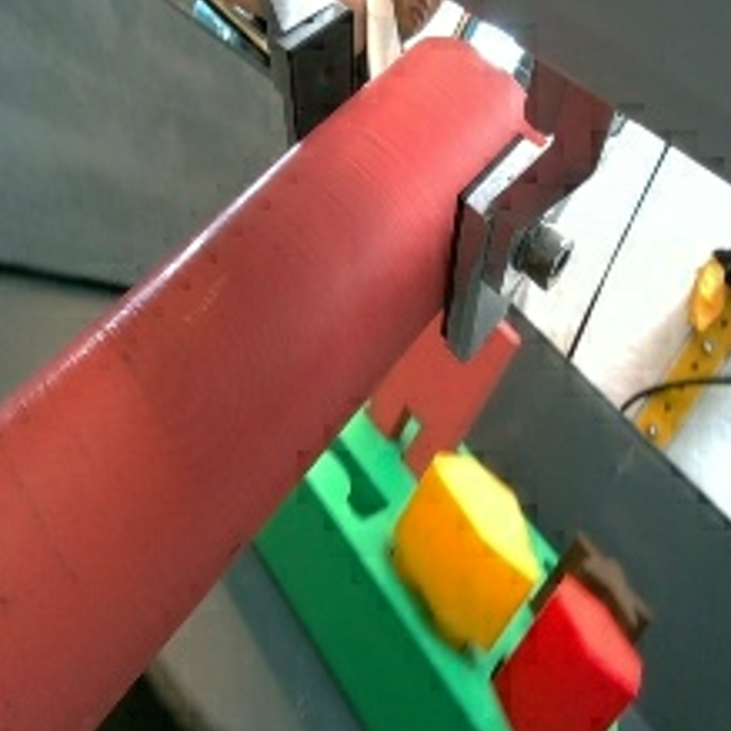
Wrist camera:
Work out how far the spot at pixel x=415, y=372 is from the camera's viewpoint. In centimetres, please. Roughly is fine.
37 cm
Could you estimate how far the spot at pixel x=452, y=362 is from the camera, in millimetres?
359 mm
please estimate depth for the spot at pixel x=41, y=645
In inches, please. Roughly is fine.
3 in
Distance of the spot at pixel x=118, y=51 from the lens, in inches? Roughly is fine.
16 in
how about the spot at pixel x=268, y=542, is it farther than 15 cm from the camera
yep
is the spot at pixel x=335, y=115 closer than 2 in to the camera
nope
